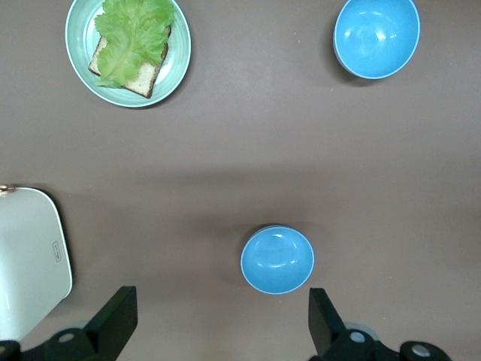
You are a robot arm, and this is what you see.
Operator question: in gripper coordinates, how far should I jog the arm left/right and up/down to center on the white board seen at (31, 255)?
32 cm to the left / 8 cm down
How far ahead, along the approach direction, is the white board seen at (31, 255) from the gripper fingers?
Around 29 cm
